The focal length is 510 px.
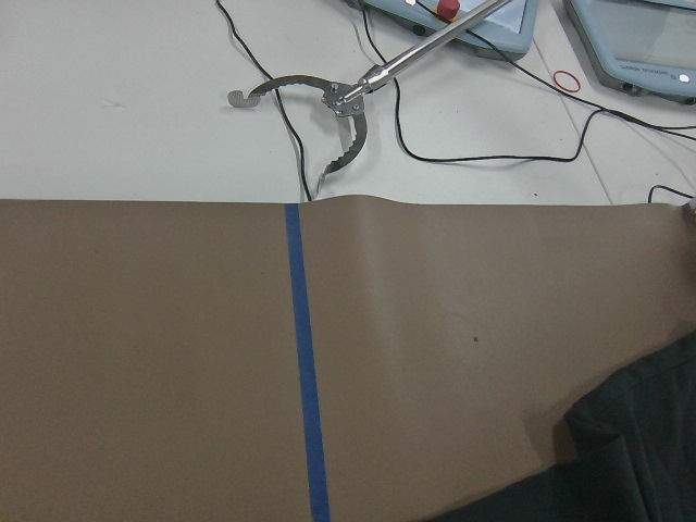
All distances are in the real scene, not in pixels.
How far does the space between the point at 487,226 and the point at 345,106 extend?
0.784ft

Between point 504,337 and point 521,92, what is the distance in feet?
1.45

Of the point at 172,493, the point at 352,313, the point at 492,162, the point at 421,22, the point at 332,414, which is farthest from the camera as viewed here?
the point at 421,22

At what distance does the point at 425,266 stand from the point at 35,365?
0.26 meters

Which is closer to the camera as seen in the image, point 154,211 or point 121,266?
point 121,266

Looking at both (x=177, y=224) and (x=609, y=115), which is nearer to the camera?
(x=177, y=224)

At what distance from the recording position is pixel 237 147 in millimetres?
525

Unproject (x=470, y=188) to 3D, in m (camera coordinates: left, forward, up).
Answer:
(-0.137, 0.571, 0.085)

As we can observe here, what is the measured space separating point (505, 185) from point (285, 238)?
327mm

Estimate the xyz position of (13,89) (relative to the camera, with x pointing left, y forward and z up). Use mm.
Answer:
(332, 499, 173)

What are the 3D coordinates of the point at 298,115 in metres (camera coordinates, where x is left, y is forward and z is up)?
(0.056, 0.566, 0.166)

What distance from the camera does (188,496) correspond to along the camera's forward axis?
26.8 centimetres

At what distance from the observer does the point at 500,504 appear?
0.978ft

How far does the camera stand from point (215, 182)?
0.50m

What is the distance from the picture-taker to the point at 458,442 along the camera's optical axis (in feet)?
1.03

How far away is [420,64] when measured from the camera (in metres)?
0.66

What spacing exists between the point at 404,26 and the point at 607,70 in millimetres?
291

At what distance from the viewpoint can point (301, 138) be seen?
0.55 meters

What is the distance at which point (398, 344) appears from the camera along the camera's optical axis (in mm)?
337

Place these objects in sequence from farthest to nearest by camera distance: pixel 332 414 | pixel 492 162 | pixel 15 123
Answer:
pixel 492 162, pixel 15 123, pixel 332 414

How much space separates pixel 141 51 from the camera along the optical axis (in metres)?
0.56

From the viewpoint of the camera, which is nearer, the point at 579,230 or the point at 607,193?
the point at 579,230

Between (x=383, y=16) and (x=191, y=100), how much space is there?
12.08 inches
